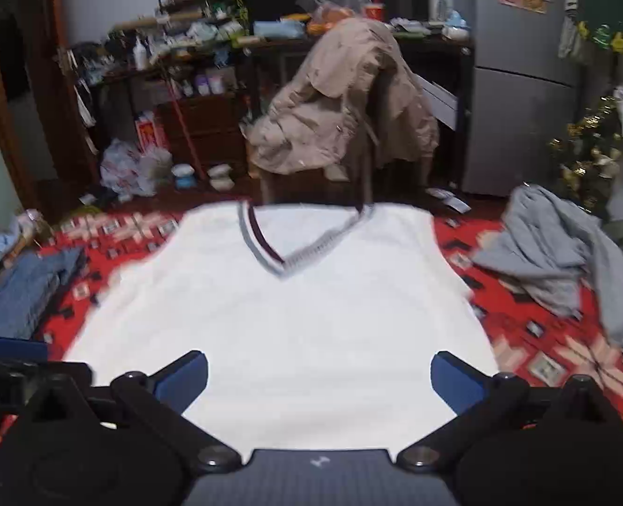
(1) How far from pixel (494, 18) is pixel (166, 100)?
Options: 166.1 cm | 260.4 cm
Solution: 166.1 cm
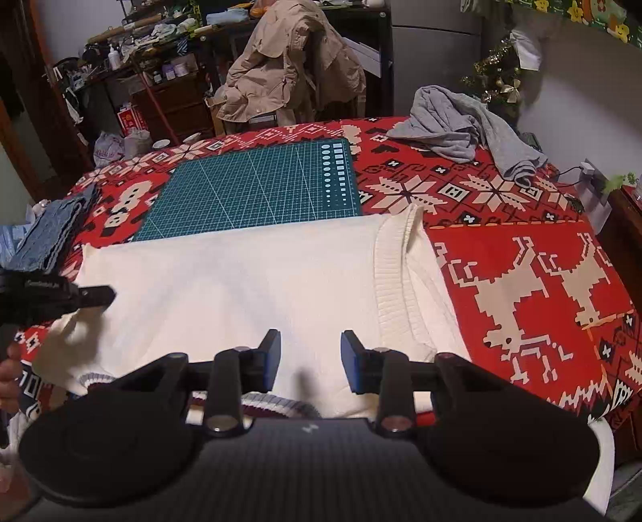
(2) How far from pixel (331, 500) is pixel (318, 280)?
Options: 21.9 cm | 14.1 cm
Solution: 21.9 cm
